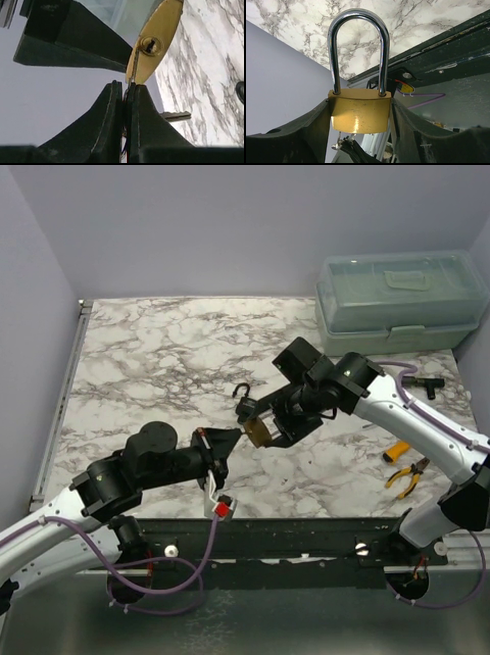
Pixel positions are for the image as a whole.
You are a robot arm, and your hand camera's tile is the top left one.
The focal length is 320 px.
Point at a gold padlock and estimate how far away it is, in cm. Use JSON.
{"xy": [156, 34], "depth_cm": 16.1}
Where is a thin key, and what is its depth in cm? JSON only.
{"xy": [134, 68], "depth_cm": 17.1}
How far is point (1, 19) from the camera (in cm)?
17.5
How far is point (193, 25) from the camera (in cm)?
59.3
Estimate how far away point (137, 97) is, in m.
0.12
